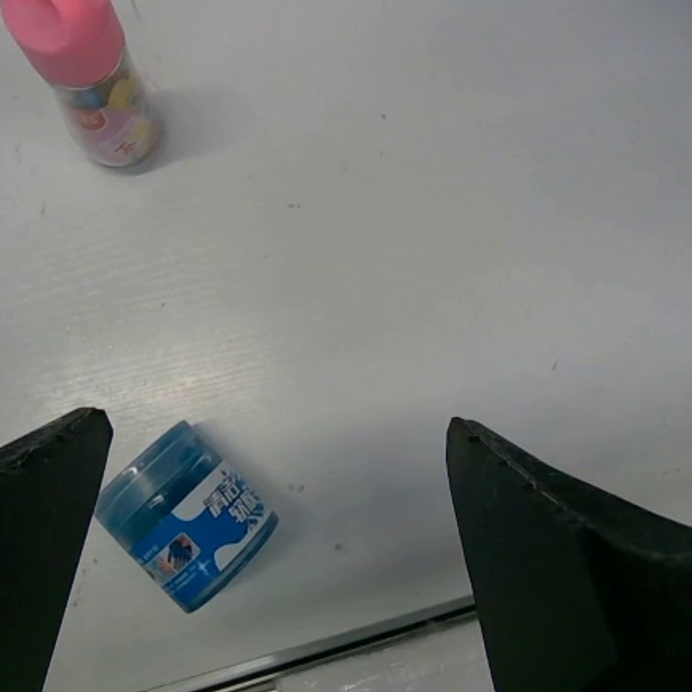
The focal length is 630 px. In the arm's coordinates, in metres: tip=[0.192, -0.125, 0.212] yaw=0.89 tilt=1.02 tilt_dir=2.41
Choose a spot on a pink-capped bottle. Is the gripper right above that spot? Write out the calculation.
Pink-capped bottle: at (59, 15)
Where the gripper would land: (258, 437)
Gap right in the picture ≈ -0.080 m
Gap up in the picture ≈ 0.155 m
Picture right, in the arm's axes = (cos(yaw), sin(yaw)) = (cos(0.89), sin(0.89)) = (0.629, 0.777)
Picture up, in the arm's axes = (-sin(yaw), cos(yaw)) = (-0.777, 0.629)
Move = gap right * picture right + gap up * picture up = -0.080 * (0.629, 0.777) + 0.155 * (-0.777, 0.629) = (-0.171, 0.035) m
Target = tip + move = (0.192, -0.125) + (-0.171, 0.035) = (0.021, -0.090) m
Length of the move = sqrt((-0.171)^2 + 0.035^2) = 0.175 m
Lined up (within 0.02 m)? 0.175 >= 0.02, so no
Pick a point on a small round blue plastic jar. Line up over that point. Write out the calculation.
Small round blue plastic jar: at (179, 510)
Where the gripper would land: (258, 437)
Gap right in the picture ≈ -0.036 m
Gap up in the picture ≈ -0.035 m
Picture right, in the arm's axes = (cos(yaw), sin(yaw)) = (cos(0.89), sin(0.89)) = (0.629, 0.777)
Picture up, in the arm's axes = (-sin(yaw), cos(yaw)) = (-0.777, 0.629)
Move = gap right * picture right + gap up * picture up = -0.036 * (0.629, 0.777) + (-0.035) * (-0.777, 0.629) = (0.005, -0.050) m
Target = tip + move = (0.192, -0.125) + (0.005, -0.050) = (0.197, -0.175) m
Length of the move = sqrt(0.005^2 + (-0.050)^2) = 0.050 m
Lined up already (within 0.02 m)? 0.050 >= 0.02, so no
